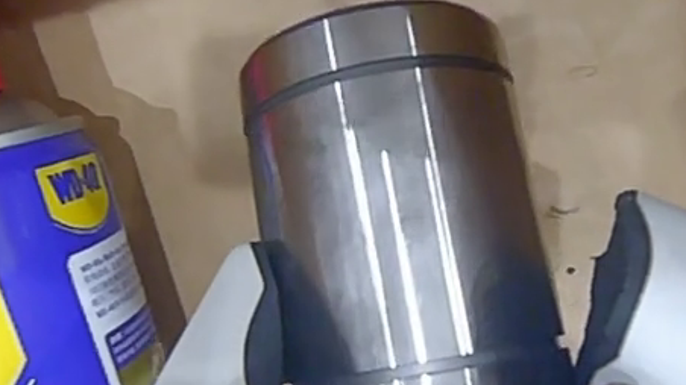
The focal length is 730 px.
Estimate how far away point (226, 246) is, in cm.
19.6
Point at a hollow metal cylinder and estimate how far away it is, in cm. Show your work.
Location: (389, 167)
Edges: (268, 244), (532, 202)
Size in pixels = √((532 − 268)² + (244 − 202)²) = 267 px
Physical size ≈ 4.2 cm
Distance from the camera = focal length × physical size / size in pixels = 730 × 4.2 / 267 = 11.5 cm
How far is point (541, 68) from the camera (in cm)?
17.5
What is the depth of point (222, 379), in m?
0.099
